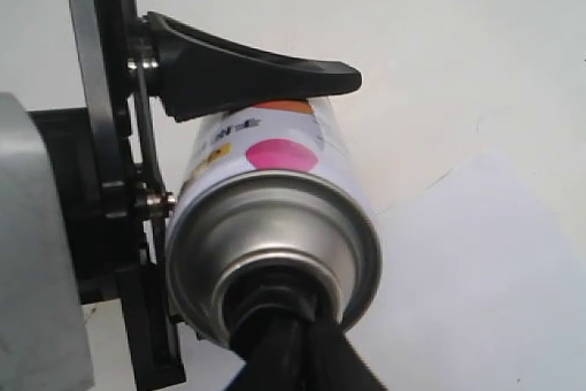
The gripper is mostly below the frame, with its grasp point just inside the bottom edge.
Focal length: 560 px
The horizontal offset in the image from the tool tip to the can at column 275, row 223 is 0.006 m to the left.
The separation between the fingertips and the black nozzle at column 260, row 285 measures 0.025 m.
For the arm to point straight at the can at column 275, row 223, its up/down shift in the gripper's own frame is 0.028 m up.
